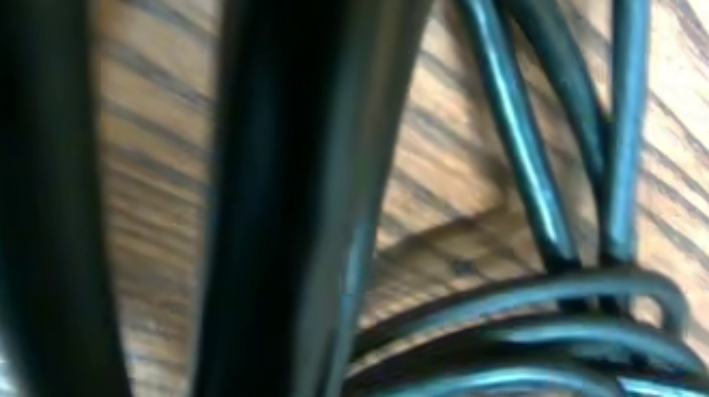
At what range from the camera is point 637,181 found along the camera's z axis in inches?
4.40

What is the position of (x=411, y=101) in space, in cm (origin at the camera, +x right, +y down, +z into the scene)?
(0.7, -1.2, 8.9)

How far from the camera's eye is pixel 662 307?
0.452ft

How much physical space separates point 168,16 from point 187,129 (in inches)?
0.53

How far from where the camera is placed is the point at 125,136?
0.243 feet

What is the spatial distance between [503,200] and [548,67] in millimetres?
22

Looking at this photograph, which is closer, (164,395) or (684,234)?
(164,395)

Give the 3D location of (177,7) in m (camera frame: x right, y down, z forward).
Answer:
(-0.018, -0.019, 0.069)

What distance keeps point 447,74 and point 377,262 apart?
30 mm

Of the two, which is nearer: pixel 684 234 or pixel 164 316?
pixel 164 316

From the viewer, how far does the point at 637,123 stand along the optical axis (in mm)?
105

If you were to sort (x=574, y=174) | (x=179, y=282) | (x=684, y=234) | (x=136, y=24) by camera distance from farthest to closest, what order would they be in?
(x=684, y=234) → (x=574, y=174) → (x=179, y=282) → (x=136, y=24)

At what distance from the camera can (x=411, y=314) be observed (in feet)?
0.35

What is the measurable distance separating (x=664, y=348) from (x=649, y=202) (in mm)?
24

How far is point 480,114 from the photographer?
0.316 ft

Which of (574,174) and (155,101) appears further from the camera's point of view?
(574,174)

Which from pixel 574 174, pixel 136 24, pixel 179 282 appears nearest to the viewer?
pixel 136 24

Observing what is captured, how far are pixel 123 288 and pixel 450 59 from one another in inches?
1.96

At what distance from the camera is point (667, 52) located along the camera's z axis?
10.6 centimetres

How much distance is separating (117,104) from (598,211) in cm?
7.5

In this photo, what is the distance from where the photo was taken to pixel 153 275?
0.09 m

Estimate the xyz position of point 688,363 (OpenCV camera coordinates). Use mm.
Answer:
(54, 27, 124)

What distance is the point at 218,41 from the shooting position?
7.3 centimetres
